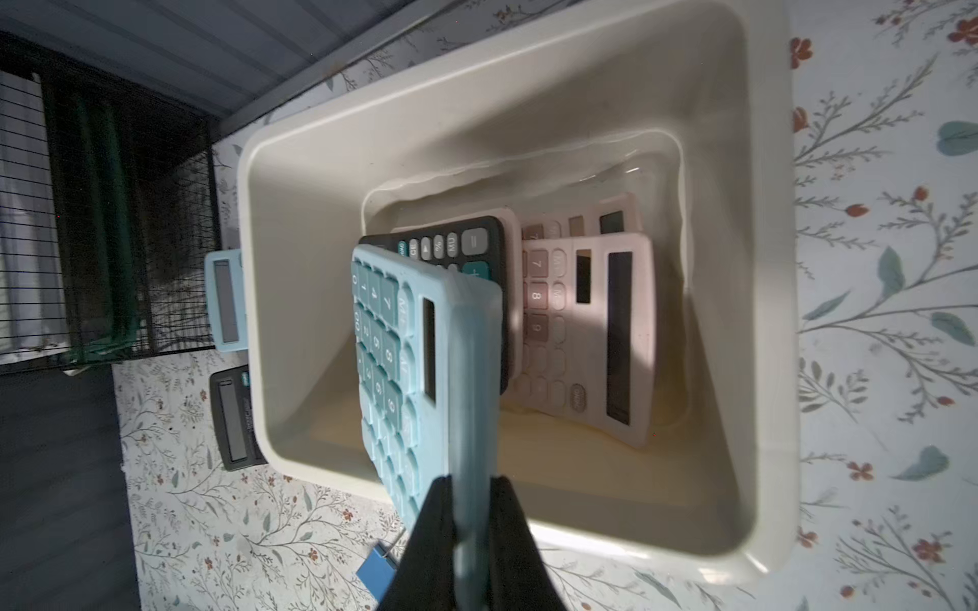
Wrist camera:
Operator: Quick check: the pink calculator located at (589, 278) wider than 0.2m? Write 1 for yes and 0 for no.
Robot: 0
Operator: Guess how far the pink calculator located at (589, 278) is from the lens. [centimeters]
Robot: 21.9
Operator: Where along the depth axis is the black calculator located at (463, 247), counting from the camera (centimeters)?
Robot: 24.7
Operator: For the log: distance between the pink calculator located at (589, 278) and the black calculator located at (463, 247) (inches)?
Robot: 3.5
